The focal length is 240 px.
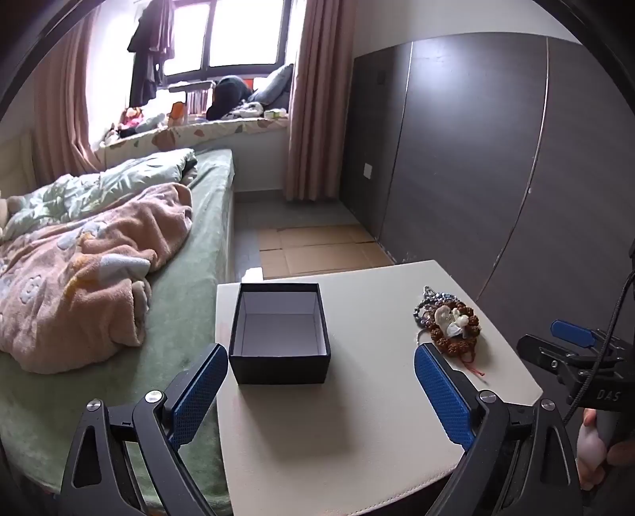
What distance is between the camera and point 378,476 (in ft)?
0.578

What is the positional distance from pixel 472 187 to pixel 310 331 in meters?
0.760

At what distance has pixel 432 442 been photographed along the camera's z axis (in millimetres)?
203

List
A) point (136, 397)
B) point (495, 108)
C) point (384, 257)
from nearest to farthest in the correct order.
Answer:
1. point (136, 397)
2. point (495, 108)
3. point (384, 257)

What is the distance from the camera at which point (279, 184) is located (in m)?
1.735

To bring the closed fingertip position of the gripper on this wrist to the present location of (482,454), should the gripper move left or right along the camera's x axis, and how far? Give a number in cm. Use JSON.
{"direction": "right", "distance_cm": 4.2}

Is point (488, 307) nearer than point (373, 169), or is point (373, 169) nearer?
point (488, 307)

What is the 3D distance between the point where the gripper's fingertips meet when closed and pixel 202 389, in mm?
69

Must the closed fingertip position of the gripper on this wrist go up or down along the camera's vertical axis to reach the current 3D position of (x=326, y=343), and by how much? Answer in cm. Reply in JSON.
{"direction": "down", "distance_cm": 3.5}

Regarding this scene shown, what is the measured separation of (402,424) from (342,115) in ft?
5.648

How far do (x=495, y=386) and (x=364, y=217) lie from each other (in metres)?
1.384

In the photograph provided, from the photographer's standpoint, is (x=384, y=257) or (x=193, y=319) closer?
(x=193, y=319)

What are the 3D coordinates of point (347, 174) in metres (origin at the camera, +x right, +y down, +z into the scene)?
(0.206, -0.743, 1.667)

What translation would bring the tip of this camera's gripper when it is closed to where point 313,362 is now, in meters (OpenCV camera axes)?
(-0.006, 0.052, 0.104)

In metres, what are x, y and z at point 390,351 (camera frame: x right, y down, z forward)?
(0.095, 0.101, 0.308)

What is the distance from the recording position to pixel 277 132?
4.842ft

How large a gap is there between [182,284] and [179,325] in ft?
0.304

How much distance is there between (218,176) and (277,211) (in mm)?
766

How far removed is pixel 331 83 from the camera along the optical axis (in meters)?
1.243

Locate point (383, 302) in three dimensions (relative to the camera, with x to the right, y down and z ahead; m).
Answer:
(0.103, 0.043, 0.382)

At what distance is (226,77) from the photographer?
4.506 feet

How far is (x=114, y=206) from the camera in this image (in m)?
0.551

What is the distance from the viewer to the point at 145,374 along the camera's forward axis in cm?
23.4

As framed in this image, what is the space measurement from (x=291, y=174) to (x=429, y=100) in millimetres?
1033

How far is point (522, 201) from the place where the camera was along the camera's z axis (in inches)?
19.90

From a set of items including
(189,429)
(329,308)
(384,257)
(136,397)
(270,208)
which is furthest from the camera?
(270,208)

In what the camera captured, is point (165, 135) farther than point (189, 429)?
Yes
